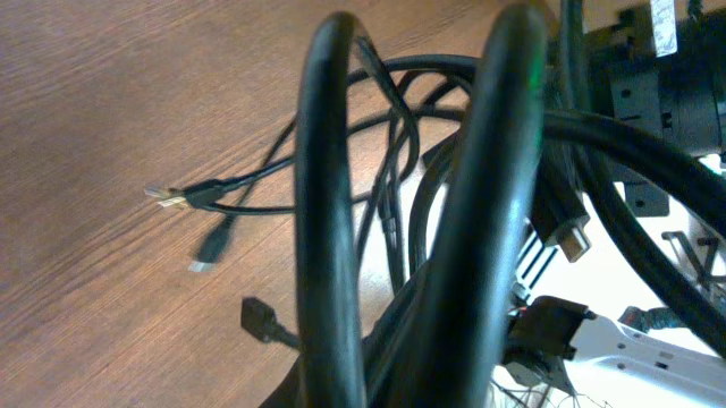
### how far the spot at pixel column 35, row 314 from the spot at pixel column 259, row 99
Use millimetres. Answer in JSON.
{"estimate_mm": 299}

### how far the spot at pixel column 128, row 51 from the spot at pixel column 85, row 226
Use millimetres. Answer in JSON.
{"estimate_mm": 187}

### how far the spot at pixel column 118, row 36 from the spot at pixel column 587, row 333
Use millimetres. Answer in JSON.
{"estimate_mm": 554}

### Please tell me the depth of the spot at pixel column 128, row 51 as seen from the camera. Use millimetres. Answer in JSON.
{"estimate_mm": 385}

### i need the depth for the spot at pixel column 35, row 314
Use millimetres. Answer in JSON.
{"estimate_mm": 321}

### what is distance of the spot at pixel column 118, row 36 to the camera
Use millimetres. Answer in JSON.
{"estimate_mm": 384}

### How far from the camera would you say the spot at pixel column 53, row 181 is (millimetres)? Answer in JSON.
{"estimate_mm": 341}

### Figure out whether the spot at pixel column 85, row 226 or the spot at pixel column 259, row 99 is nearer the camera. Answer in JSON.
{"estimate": "spot at pixel column 85, row 226"}

